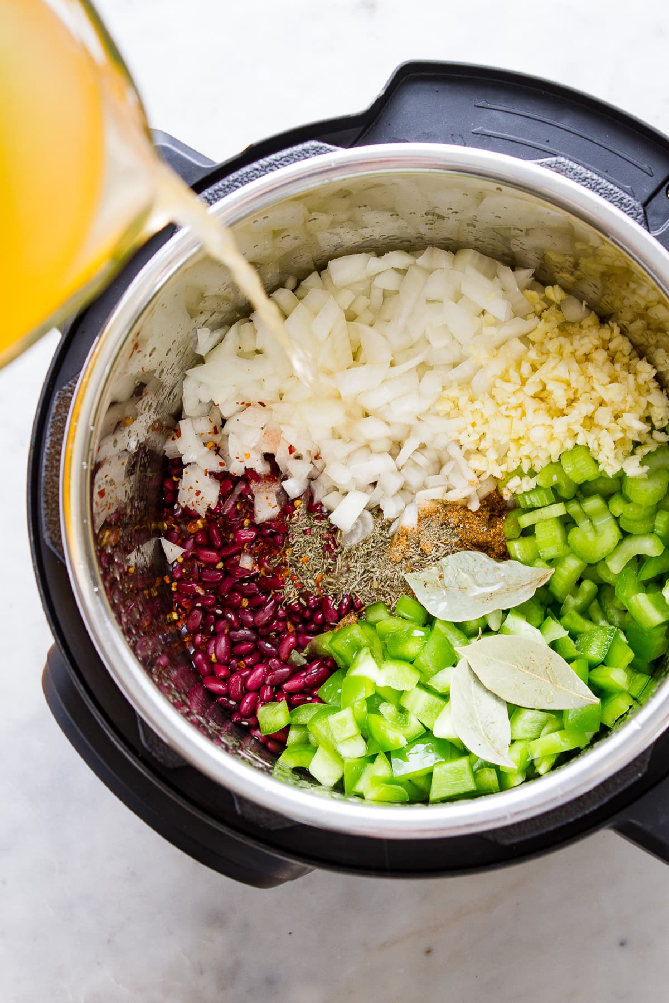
Q: What distance separates the green pepper piece @ (419, 756) from the bay leaf @ (474, 585)?
A: Roughly 3.0 inches
Q: What distance is the green pepper piece @ (419, 756) from the camera at?
A: Roughly 16.2 inches
Q: In the actual world, the spot at pixel (86, 856) is how far from the spot at pixel (9, 204)?
A: Roughly 12.3 inches
Q: How much distance separates the camera from the bay leaf @ (474, 585)?
A: Roughly 17.4 inches
Q: Determine whether the spot at pixel (202, 623) is positioned at a distance of less than 30 inches from the camera. True or false?
A: True
